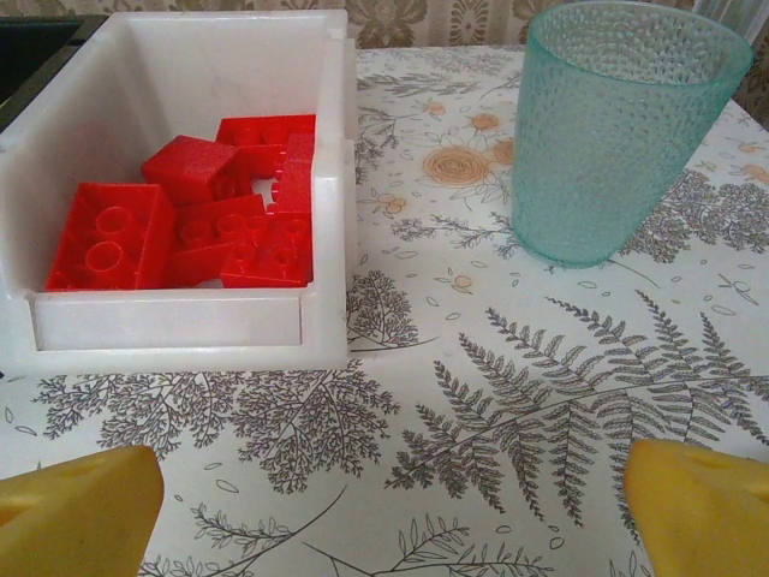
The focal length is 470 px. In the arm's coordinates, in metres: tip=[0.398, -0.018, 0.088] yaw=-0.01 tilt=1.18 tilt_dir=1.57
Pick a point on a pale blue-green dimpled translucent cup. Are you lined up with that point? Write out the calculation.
Pale blue-green dimpled translucent cup: at (613, 132)
Going straight down, the gripper lands at: (395, 559)
Offset right in the picture ≈ 0.079 m
Offset up in the picture ≈ 0.113 m
Picture right, in the arm's axes = (cos(yaw), sin(yaw)) = (cos(-0.01), sin(-0.01)) = (1.000, -0.010)
Picture up, in the arm's axes = (-sin(yaw), cos(yaw)) = (0.010, 1.000)
Move = offset right × picture right + offset up × picture up = 0.079 × (1.000, -0.010) + 0.113 × (0.010, 1.000) = (0.080, 0.112) m
Goal = tip + move = (0.398, -0.018) + (0.080, 0.112) = (0.478, 0.094) m
Distance to move = √(0.080² + 0.112²) = 0.138 m
Lined up (within 0.02 m)? 0.138 ≥ 0.02, so no
